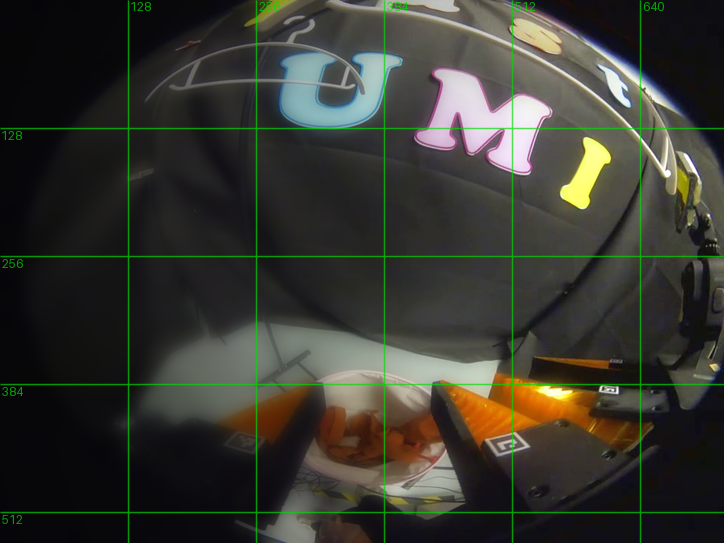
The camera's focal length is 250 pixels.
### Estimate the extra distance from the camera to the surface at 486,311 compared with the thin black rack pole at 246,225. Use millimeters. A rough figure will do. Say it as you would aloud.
three hundred sixty-seven millimetres

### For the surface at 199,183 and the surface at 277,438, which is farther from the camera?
the surface at 199,183

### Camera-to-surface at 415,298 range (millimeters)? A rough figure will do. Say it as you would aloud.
eight hundred seventy-two millimetres

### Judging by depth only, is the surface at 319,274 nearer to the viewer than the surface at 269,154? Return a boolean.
false

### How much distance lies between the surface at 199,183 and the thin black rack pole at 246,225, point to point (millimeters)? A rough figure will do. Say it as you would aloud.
four hundred thirty-one millimetres

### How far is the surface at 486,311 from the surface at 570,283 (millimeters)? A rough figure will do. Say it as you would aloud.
three hundred seventy-nine millimetres

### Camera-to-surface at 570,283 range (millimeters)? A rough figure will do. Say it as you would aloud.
six hundred seventy-two millimetres

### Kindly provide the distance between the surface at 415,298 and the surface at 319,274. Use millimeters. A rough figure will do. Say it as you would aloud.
three hundred sixty-nine millimetres

